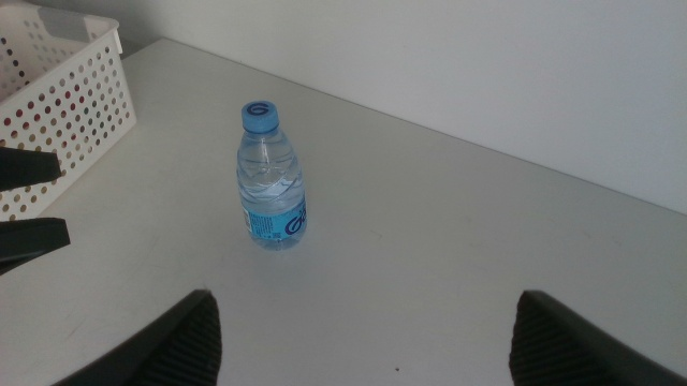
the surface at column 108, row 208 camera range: 57.4 centimetres
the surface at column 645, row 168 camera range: 56.5 centimetres
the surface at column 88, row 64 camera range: 56.3 centimetres
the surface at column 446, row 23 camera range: 57.8 centimetres
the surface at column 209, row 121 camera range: 69.4 centimetres
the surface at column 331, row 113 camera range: 70.9 centimetres
